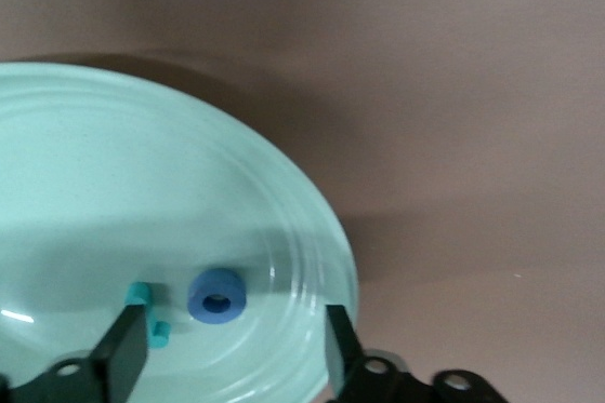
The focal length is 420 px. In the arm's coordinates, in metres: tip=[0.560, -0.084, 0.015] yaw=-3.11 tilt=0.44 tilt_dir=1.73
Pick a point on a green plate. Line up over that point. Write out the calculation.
Green plate: at (42, 183)
Going straight down, the gripper lands at: (235, 302)
Offset right in the picture ≈ -0.065 m
Offset up in the picture ≈ 0.058 m
Picture right, in the arm's axes = (cos(yaw), sin(yaw)) = (cos(-3.11), sin(-3.11)) = (-1.000, -0.032)
Picture up, in the arm's axes = (-sin(yaw), cos(yaw)) = (0.032, -1.000)
Move = offset right × picture right + offset up × picture up = -0.065 × (-1.000, -0.032) + 0.058 × (0.032, -1.000) = (0.067, -0.056) m
New position = tip + move = (0.560, -0.084) + (0.067, -0.056) = (0.627, -0.140) m
Length of the move = √(0.067² + (-0.056)²) = 0.087 m
Lined up before moving (within 0.02 m)? 0.087 ≥ 0.02, so no
